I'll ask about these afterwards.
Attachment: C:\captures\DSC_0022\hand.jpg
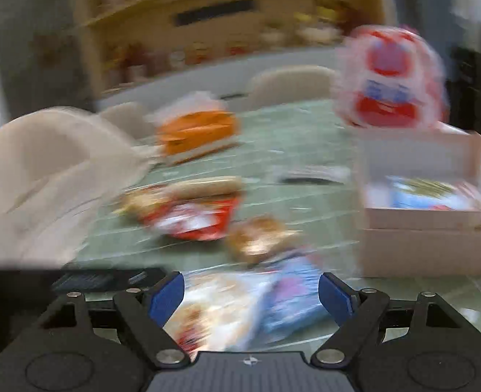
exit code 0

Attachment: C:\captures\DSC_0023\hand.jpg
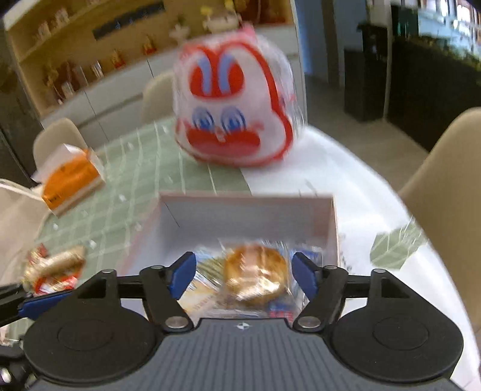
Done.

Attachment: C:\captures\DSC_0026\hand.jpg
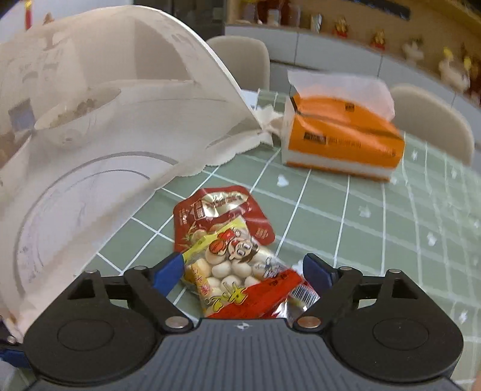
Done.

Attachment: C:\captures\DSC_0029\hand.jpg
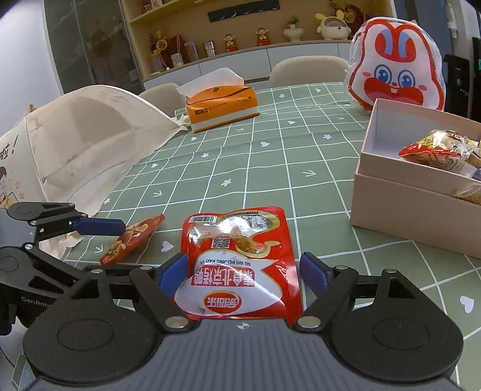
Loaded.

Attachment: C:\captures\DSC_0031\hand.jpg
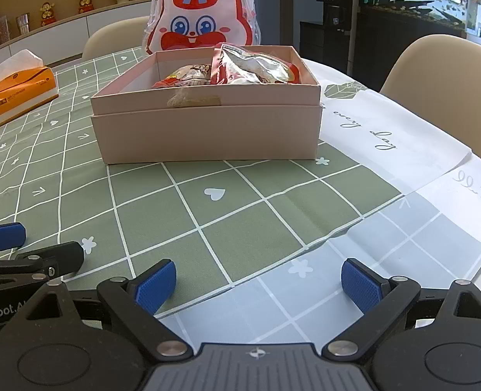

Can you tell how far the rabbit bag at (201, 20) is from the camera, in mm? 440 millimetres.
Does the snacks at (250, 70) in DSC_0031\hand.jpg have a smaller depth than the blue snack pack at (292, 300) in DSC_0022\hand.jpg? No.
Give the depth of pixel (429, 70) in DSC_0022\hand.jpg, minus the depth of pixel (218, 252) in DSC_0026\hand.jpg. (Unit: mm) 207 millimetres.
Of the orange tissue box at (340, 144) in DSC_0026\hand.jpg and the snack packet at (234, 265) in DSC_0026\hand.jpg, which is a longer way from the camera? The orange tissue box.
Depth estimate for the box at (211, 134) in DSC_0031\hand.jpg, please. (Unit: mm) 231 millimetres.
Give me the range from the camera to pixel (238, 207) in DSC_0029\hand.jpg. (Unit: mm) 232 millimetres.
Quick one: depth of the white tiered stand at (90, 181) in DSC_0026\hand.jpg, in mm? 234 millimetres.
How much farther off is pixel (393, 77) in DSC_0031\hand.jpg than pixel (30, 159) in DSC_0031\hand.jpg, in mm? 341 millimetres.
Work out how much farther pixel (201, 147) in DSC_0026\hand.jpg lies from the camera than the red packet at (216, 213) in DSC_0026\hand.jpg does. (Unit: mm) 96 millimetres.
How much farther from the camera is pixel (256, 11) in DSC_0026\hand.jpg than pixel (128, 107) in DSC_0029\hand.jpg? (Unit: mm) 475 millimetres.
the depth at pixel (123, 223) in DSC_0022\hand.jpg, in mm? 369 millimetres.
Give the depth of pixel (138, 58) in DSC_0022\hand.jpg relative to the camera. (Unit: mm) 1407 millimetres.
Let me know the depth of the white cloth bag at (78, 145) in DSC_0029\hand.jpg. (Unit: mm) 443 millimetres.
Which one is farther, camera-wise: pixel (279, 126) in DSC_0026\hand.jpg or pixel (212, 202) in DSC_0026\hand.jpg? Pixel (279, 126) in DSC_0026\hand.jpg.
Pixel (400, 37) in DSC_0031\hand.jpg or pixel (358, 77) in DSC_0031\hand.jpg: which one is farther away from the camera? Pixel (358, 77) in DSC_0031\hand.jpg.
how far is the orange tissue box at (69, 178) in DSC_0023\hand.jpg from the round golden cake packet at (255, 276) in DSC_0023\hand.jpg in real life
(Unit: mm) 452 millimetres.
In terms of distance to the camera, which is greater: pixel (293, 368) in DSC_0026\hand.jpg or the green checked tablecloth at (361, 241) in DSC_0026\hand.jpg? The green checked tablecloth at (361, 241) in DSC_0026\hand.jpg.
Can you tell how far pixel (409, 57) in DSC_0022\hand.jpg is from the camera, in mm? 360 millimetres.
